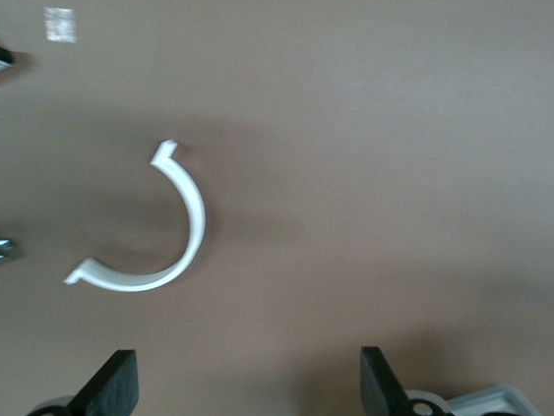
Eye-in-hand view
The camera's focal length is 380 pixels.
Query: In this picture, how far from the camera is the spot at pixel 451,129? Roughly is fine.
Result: ~40 cm
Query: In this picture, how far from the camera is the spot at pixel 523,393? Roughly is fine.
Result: ~48 cm
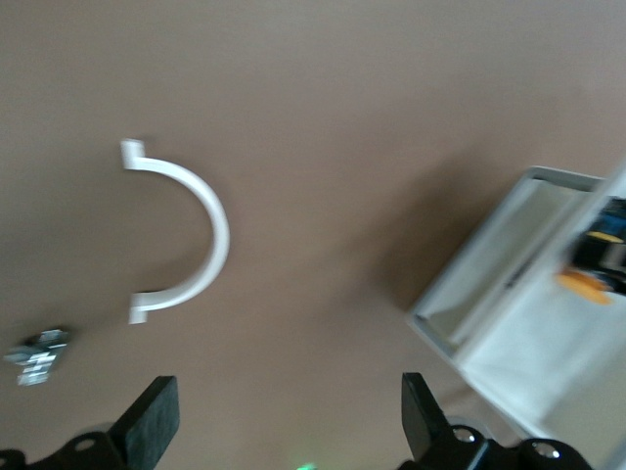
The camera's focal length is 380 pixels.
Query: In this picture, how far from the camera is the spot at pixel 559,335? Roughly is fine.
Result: ~41 cm
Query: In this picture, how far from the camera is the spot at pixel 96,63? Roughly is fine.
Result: ~33 cm
